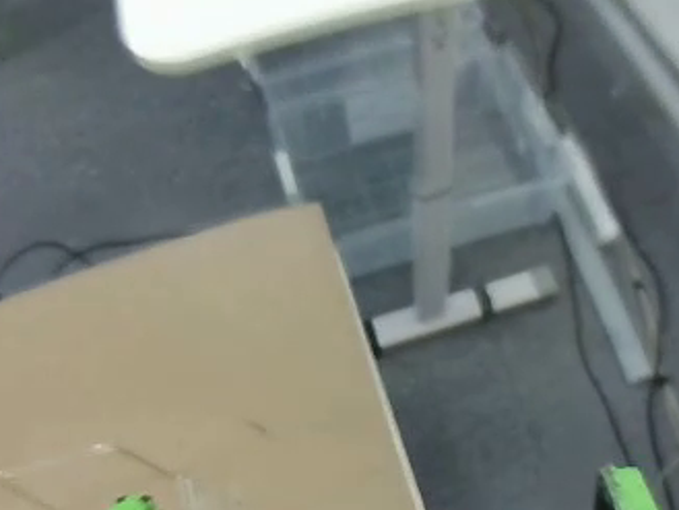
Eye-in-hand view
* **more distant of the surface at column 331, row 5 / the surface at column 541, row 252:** The surface at column 541, row 252
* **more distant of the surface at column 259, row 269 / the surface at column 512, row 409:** The surface at column 512, row 409
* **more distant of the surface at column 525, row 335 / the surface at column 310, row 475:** The surface at column 525, row 335
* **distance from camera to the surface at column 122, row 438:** 44.0 cm
